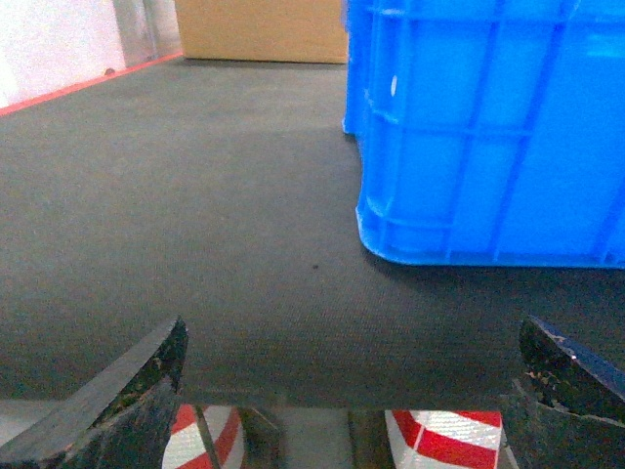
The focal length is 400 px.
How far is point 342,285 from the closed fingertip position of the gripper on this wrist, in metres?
0.152

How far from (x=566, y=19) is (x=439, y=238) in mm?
128

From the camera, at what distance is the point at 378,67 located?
21.7 cm

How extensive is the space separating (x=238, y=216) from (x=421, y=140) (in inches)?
6.54

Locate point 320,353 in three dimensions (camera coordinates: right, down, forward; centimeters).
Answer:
(0.0, 6.0, 21.6)

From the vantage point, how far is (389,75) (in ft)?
0.707

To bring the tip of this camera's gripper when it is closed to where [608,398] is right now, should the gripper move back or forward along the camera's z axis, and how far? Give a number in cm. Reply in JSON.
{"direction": "back", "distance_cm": 2.9}

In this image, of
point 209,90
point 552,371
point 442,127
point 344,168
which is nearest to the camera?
point 552,371

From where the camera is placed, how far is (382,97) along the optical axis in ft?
0.735

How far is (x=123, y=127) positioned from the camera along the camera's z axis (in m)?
0.540

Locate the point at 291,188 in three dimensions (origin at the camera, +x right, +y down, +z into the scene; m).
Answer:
(-0.028, -0.052, 0.372)

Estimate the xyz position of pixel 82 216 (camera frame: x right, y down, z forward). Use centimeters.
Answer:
(-19.5, -2.2, 32.1)

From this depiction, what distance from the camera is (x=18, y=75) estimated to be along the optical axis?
2.223 ft

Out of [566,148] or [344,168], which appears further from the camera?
[344,168]

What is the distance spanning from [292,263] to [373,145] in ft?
0.309

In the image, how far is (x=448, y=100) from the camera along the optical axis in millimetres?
204

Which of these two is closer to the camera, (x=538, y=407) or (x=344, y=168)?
(x=538, y=407)

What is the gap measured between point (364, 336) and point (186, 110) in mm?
541

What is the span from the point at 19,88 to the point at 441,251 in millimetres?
784

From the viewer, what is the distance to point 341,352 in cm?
21.7

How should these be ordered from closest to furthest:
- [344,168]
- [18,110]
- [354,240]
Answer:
1. [354,240]
2. [344,168]
3. [18,110]

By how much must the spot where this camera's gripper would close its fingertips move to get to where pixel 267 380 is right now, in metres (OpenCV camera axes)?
(-0.037, 0.050, 0.108)

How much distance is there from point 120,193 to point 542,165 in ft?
1.096

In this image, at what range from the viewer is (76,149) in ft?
1.516

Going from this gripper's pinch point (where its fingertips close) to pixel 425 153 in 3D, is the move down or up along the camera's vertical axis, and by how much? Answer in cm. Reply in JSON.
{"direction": "up", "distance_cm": 7.3}

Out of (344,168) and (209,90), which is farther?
(209,90)

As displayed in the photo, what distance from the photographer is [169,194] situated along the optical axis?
356 mm
